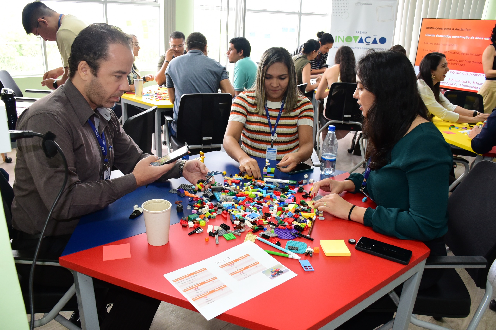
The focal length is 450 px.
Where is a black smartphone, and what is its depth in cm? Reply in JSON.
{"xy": [384, 250], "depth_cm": 129.5}
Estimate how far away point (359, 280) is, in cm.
118.0
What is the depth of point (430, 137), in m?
1.387
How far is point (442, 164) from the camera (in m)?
1.347
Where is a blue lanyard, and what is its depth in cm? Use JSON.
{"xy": [100, 142], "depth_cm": 159.0}
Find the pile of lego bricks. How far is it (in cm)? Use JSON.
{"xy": [252, 209], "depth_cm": 147.0}
